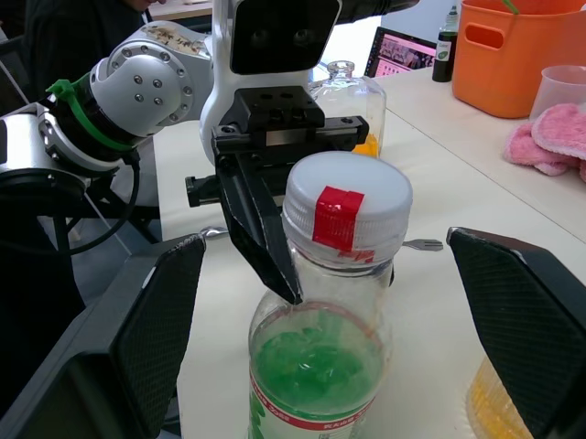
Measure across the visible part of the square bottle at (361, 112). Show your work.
Real span ≈ 9.2 cm
Edges: (328, 73), (382, 137)
Span in pixels = sqrt((382 - 328)^2 + (137 - 73)^2) = 84 px
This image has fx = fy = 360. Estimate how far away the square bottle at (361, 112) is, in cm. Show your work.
Depth = focal length * real span / span in pixels = 360 * 9.2 / 84 = 39.4 cm
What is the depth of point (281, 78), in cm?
18.0
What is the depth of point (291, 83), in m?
0.186
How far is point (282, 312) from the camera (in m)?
0.129
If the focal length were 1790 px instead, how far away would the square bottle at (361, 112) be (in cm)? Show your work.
Depth = focal length * real span / span in pixels = 1790 * 9.2 / 84 = 196.0 cm
